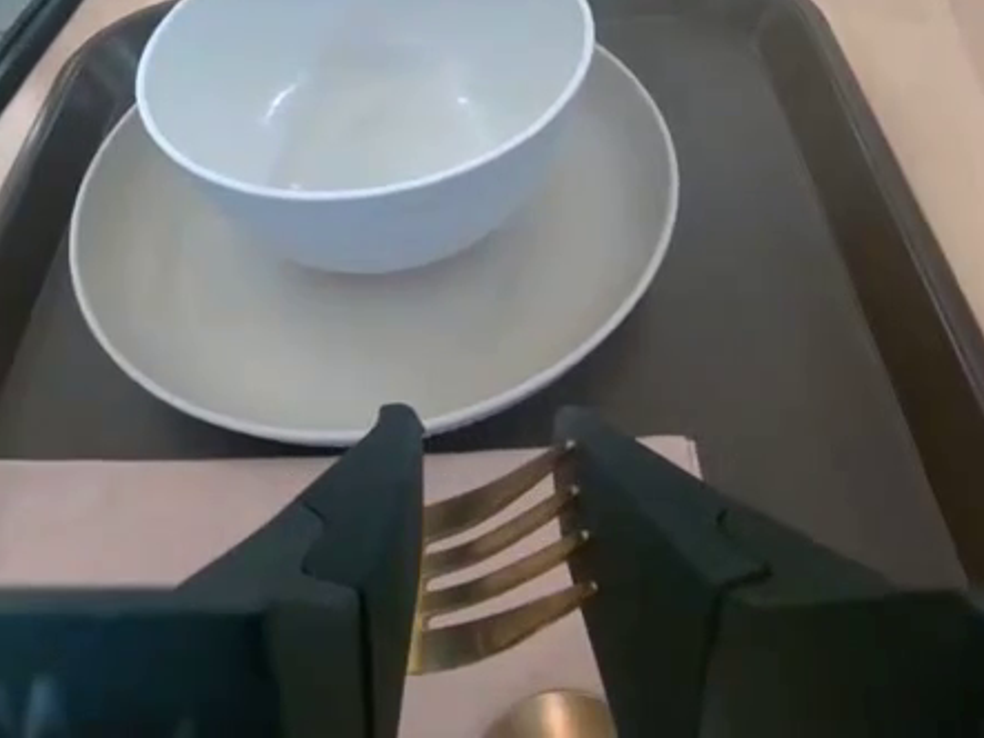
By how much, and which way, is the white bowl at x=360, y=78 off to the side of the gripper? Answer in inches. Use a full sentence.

The lateral move that lines the hand up with the white bowl at x=360, y=78 is 1.4 inches to the left.

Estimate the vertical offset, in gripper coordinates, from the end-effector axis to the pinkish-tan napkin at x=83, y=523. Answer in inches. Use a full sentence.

The TCP, moving up or down in the tool frame to center on the pinkish-tan napkin at x=83, y=523, needs to go 3.1 inches down.

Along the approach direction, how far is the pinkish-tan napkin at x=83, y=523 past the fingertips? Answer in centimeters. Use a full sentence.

In the gripper's forward direction, the gap from the tips to the pinkish-tan napkin at x=83, y=523 measures 9.5 centimeters.

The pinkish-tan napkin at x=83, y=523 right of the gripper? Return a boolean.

False

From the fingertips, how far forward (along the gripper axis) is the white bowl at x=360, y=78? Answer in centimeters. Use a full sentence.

The white bowl at x=360, y=78 lies ahead of the gripper tips, along the gripper axis, by 21.2 centimeters.

